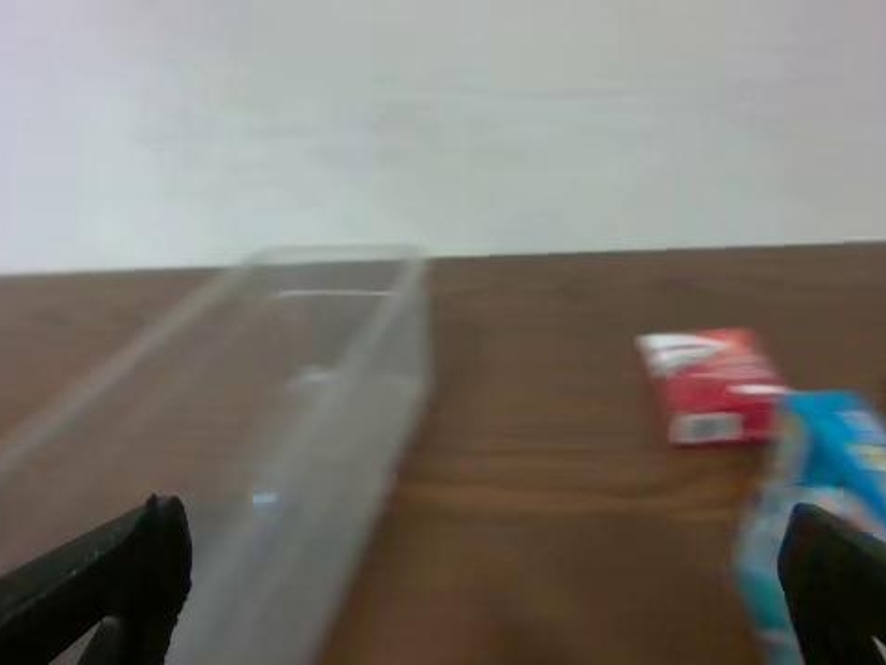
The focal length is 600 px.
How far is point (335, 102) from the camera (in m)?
0.550
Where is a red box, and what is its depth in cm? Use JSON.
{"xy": [711, 386], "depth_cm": 34.3}
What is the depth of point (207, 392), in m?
0.350
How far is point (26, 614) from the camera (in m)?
0.063
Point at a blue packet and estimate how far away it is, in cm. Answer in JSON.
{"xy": [868, 508], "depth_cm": 18.1}
